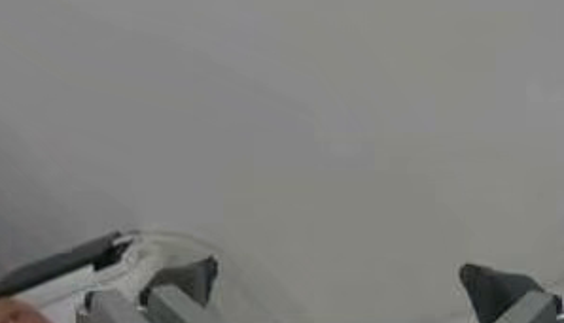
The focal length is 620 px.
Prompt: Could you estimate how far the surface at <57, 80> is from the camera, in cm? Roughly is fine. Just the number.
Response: 73

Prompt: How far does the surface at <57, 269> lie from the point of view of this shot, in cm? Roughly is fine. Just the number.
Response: 72

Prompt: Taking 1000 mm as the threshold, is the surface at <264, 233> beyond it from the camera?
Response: No.

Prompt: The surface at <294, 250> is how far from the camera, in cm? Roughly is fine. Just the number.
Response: 74

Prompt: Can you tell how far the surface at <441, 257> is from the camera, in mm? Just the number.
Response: 709

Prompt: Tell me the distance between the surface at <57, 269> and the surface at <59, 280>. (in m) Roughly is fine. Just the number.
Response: 0.02

